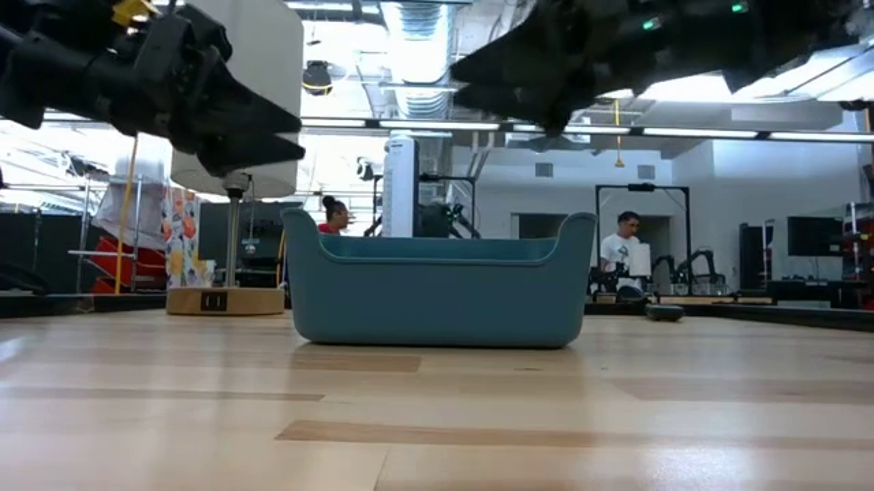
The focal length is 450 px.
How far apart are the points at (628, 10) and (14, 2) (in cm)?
43.6
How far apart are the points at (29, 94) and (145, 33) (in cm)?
13.6
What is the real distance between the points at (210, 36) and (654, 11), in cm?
34.3
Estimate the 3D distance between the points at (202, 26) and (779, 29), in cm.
43.2
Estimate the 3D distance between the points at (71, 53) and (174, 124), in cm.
8.2
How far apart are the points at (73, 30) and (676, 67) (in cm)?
46.0
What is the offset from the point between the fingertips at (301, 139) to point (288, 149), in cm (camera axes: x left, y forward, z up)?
1.9, 2.4, -0.3
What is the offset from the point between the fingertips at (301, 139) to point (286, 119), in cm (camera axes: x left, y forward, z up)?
0.1, -3.5, 0.8
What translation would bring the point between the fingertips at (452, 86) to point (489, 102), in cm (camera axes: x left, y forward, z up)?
-3.0, 2.0, -0.6
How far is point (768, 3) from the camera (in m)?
0.311
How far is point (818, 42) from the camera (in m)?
0.309
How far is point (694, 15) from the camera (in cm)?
29.6
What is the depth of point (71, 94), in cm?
33.6
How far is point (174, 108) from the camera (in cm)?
30.1
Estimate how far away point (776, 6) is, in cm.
30.6
